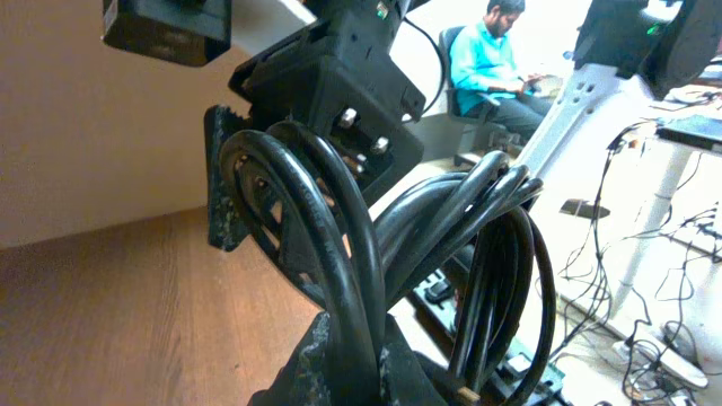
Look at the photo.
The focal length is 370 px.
Compute the depth difference, point x=29, y=26 minus point x=677, y=69.
1: 24.3 cm 2: 47.3 cm
1
Depth of point x=551, y=81 from the viewer?
1: 130.0 cm 2: 254.8 cm 3: 499.5 cm 4: 66.3 cm
2
what's the gap in depth from point x=65, y=315 to point x=89, y=72
1: 3.6 cm 2: 17.6 cm 3: 8.0 cm
3
Find how much deeper point x=459, y=54 is than point x=394, y=150 in this image.
1: 853.8 cm 2: 213.1 cm 3: 426.6 cm 4: 1708.8 cm
2
Distance between point x=89, y=72 and point x=394, y=150 please
1: 120.8 cm 2: 38.8 cm 3: 213.2 cm 4: 68.4 cm
4
